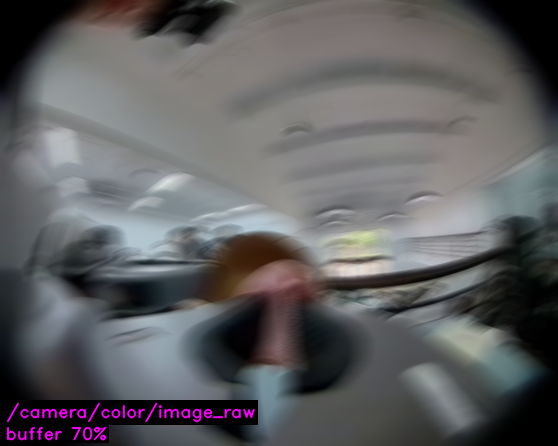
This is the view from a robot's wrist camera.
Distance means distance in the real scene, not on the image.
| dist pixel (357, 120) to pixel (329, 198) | 4.30 m |
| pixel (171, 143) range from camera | 1.09 m |
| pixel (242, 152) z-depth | 2.38 m |
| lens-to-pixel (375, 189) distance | 5.28 m |
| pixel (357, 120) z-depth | 2.35 m |
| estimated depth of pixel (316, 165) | 4.30 m |
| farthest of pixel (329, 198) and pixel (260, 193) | pixel (329, 198) |
